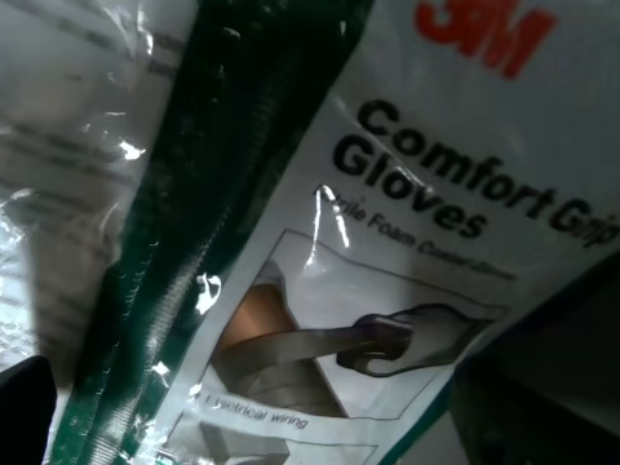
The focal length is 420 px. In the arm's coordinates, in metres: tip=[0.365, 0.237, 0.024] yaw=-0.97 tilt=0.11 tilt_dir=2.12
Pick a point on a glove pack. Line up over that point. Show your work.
Glove pack: pixel (401, 221)
Where the gripper would land: (247, 367)
Error right in the image ≈ 0.029 m
Error up in the image ≈ 0.038 m
Image right, in the arm's axes = (cos(yaw), sin(yaw)) = (cos(-0.97), sin(-0.97)) = (0.565, -0.825)
Image up, in the arm's axes = (-sin(yaw), cos(yaw)) = (0.825, 0.565)
Move = error right · image right + error up · image up = 0.029 · (0.565, -0.825) + 0.038 · (0.825, 0.565) = (0.048, -0.002) m
New position = tip + move = (0.365, 0.237) + (0.048, -0.002) = (0.413, 0.235) m
Length of the move = √(0.048² + (-0.002)²) = 0.048 m
Lined up to begin with (within 0.02 m)? 0.048 ≥ 0.02, so no
